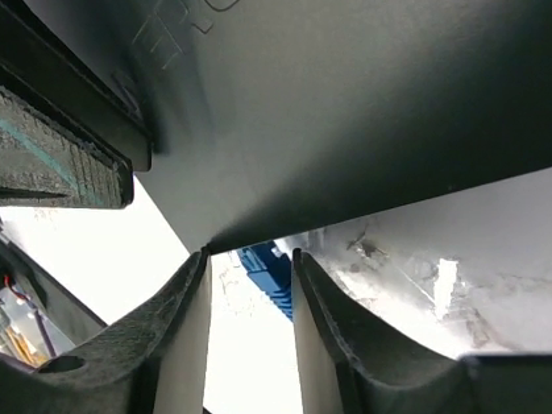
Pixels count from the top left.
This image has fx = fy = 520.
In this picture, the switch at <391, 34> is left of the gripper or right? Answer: right
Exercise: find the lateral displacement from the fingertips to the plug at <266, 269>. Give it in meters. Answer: right: 0.005
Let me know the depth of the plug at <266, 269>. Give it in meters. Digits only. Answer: 0.151
